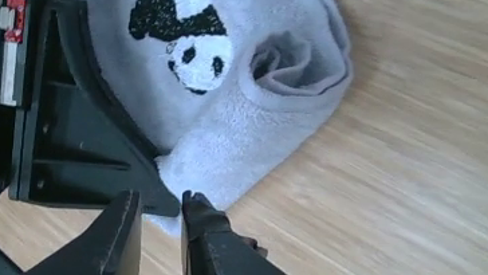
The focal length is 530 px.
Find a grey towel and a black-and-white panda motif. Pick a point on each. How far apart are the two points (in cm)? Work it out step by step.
Grey towel: at (219, 34), depth ≈ 25.3 cm
Black-and-white panda motif: at (174, 11), depth ≈ 26.5 cm
Offset in the image plane ≈ 2.5 cm
Depth offset = 26.5 - 25.3 = 1.2 cm
Straight-line distance = sqrt(offset in the image plane^2 + depth offset^2) = sqrt(2.5^2 + 1.2^2) = 2.8 cm
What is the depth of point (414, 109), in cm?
21.7
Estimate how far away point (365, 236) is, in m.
0.24
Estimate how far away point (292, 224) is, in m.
0.26
